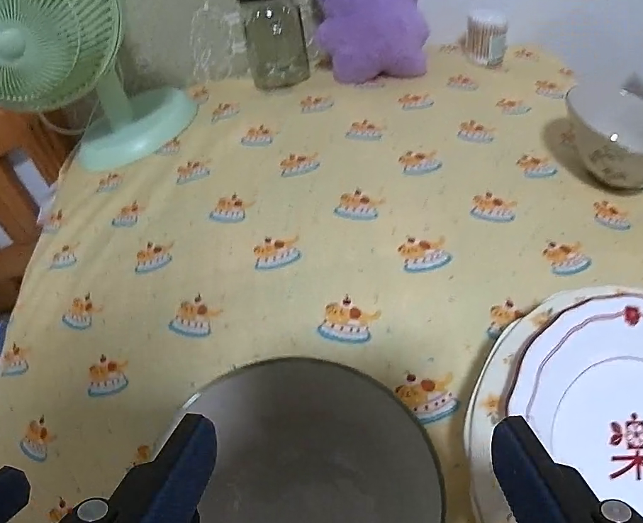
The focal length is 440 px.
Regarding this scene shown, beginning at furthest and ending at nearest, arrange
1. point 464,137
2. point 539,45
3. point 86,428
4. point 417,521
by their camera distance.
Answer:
point 539,45, point 464,137, point 86,428, point 417,521

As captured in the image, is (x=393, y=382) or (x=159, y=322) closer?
(x=393, y=382)

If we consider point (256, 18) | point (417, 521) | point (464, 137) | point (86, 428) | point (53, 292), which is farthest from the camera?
point (256, 18)

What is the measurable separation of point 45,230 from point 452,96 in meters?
0.497

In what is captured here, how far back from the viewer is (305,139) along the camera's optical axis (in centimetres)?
45.4

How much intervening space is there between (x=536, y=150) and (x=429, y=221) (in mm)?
159

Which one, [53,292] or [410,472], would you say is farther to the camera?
[53,292]

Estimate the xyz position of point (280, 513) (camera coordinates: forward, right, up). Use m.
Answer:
(0.180, -0.021, -0.117)

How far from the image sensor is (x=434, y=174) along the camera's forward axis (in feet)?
1.275

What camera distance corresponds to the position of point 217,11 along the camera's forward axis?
53.0 cm

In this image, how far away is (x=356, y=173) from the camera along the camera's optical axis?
40.3cm

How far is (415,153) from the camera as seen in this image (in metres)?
0.413

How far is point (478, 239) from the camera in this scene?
1.088 ft

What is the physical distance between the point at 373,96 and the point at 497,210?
0.762 feet

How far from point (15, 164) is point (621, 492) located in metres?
0.893

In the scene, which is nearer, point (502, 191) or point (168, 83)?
point (502, 191)

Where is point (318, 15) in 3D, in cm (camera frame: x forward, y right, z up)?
(55.2, -1.0, 35.0)

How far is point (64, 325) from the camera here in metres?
0.335

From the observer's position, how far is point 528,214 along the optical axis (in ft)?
1.124

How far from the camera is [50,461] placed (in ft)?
0.834

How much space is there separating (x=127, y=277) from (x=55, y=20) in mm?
256

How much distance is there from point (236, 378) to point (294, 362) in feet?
0.093

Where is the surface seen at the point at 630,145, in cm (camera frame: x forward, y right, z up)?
(35.4, 31.0, 12.8)
